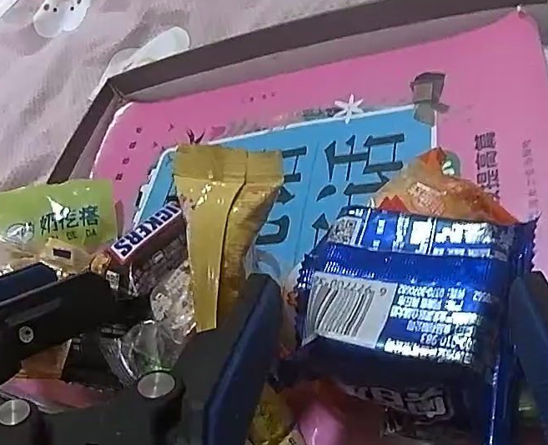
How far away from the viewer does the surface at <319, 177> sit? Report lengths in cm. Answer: It's about 23.7 centimeters away.
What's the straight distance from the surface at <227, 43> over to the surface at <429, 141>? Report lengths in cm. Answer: Looks like 14.9 centimeters.
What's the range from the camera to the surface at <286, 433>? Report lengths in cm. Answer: It's roughly 16.3 centimeters from the lens.
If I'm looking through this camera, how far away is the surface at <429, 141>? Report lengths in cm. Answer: Maybe 21.9 centimeters.
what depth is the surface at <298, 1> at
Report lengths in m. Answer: It's about 0.343 meters away.
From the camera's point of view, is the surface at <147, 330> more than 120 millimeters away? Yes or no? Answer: Yes.
